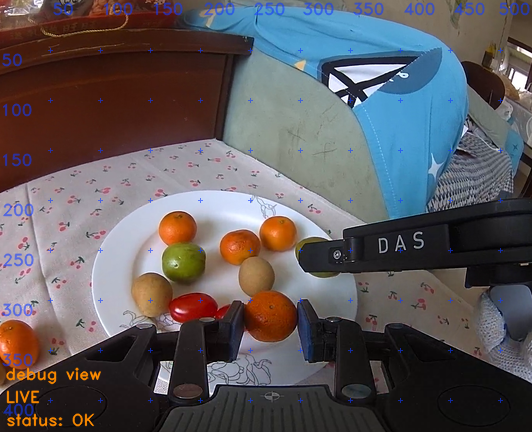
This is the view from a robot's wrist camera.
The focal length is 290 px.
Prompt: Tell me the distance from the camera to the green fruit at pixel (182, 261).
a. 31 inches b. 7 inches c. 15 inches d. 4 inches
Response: b

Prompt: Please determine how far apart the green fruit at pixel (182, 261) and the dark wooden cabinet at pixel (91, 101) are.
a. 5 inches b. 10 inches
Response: b

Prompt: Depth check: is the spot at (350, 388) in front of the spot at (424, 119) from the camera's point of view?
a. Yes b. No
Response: a

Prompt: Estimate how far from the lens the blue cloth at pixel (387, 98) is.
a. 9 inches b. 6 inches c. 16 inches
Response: a

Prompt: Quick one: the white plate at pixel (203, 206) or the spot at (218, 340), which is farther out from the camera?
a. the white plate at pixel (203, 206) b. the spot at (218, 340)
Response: a

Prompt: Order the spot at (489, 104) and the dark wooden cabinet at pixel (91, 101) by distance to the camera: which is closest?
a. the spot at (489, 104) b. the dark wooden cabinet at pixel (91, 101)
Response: b

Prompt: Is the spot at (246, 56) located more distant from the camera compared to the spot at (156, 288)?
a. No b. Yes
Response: b

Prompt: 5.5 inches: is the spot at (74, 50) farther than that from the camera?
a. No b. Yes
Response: b

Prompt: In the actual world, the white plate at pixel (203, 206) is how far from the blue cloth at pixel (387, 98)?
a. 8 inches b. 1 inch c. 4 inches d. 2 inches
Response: a

